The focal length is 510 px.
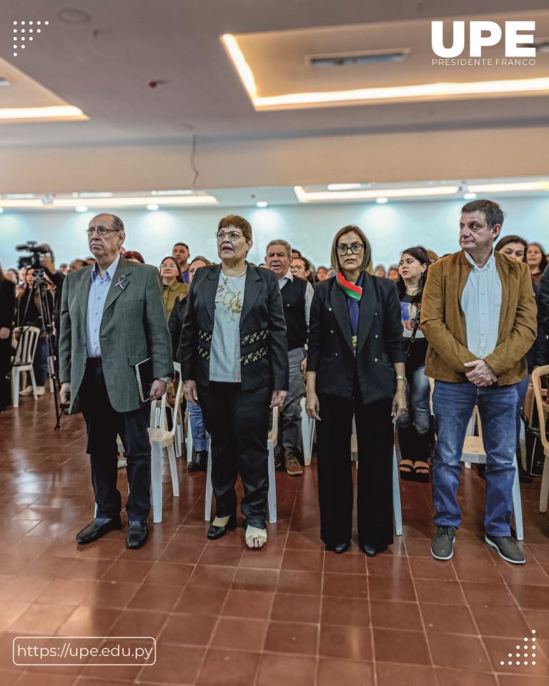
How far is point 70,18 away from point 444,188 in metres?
5.55

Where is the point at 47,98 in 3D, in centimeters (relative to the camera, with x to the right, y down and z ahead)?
(-270, -292, 613)

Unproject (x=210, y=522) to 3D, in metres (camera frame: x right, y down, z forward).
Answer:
(-0.36, 1.02, 2.92)

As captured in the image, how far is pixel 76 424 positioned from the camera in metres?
5.15

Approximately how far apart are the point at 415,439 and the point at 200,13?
3.50m

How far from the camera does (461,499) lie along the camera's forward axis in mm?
3238

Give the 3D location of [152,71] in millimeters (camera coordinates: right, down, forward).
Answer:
(-1145, -2549, 4832)

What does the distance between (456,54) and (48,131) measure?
515 cm

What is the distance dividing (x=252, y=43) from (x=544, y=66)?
9.72 ft

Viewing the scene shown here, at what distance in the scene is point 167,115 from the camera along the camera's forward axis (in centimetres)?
609

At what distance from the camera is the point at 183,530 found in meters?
2.82

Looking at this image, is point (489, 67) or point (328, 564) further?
point (489, 67)

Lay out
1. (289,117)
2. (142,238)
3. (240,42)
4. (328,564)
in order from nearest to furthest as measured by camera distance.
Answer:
1. (328,564)
2. (240,42)
3. (289,117)
4. (142,238)

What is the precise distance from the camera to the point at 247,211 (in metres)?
8.36

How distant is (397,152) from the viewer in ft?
22.3

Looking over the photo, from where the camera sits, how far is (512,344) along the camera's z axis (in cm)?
240

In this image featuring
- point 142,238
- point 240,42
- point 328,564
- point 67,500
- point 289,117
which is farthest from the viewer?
point 142,238

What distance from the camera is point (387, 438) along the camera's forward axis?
250cm

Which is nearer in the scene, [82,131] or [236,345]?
[236,345]

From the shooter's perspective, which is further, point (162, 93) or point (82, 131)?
point (82, 131)

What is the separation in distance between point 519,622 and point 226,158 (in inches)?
259

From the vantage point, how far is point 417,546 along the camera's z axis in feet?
8.63

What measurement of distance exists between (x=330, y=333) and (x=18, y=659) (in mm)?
1806
